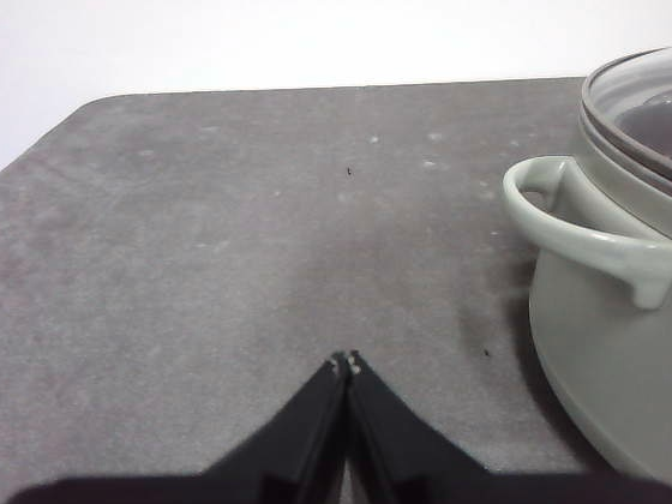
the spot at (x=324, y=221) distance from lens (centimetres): 43.0
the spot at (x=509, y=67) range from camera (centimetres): 72.7
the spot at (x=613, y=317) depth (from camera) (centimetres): 19.7
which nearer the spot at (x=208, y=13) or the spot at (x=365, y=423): spot at (x=365, y=423)
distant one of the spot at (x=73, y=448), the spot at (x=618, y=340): spot at (x=73, y=448)
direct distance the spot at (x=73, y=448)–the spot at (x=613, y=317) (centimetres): 24.2
